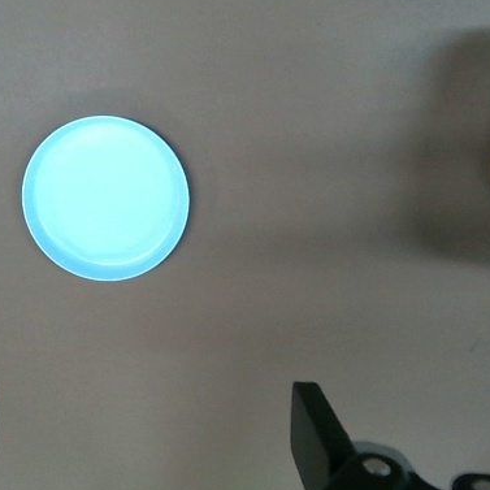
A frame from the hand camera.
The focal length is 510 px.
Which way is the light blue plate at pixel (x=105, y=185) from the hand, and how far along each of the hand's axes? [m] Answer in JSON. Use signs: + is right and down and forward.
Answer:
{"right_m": -0.068, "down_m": -0.066, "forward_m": 0.412}
